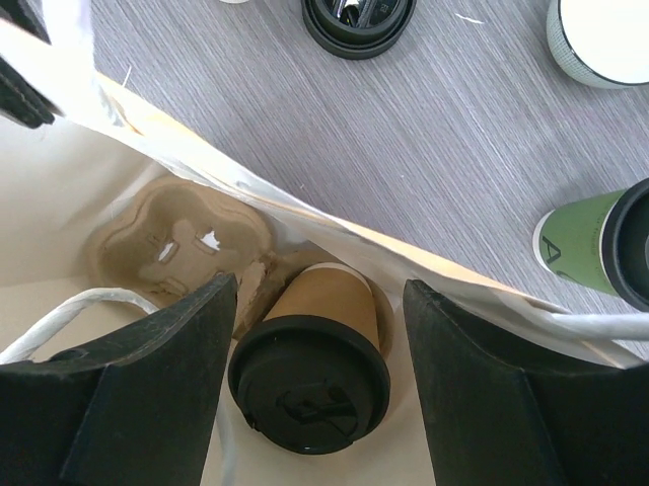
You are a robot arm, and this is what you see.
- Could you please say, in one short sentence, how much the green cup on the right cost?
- I'm sorry, but I can't tell the green cup's price from the photo.
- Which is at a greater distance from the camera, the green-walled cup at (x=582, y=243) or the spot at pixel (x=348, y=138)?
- The spot at pixel (x=348, y=138) is farther.
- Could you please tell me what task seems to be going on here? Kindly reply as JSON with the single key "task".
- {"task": "putting a lidded cup into, or taking it out of, a moulded carrier inside a white bag"}
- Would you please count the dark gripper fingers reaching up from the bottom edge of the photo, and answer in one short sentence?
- There are two dark gripper fingers at the bottom edge.
